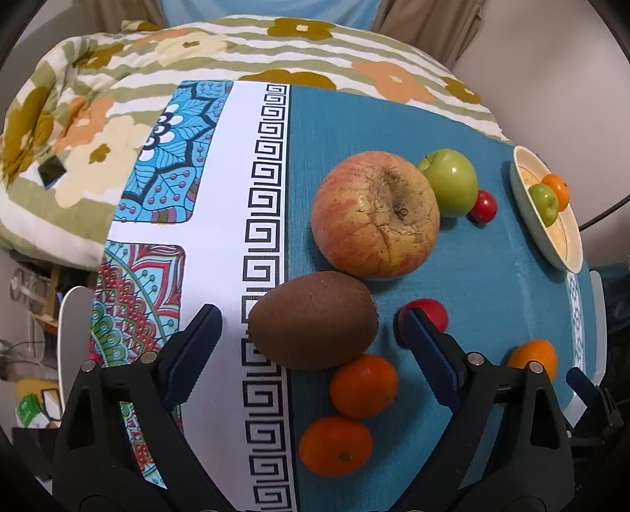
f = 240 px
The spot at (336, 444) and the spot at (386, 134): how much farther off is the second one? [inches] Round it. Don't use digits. Five inches
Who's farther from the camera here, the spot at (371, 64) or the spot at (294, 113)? The spot at (371, 64)
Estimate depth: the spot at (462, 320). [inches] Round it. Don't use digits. Six inches
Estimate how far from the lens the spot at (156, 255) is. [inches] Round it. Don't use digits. Five inches
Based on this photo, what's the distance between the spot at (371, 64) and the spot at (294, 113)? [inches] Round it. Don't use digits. Twenty-seven inches
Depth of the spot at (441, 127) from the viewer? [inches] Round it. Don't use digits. Ten inches
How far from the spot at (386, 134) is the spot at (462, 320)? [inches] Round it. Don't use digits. Seven inches
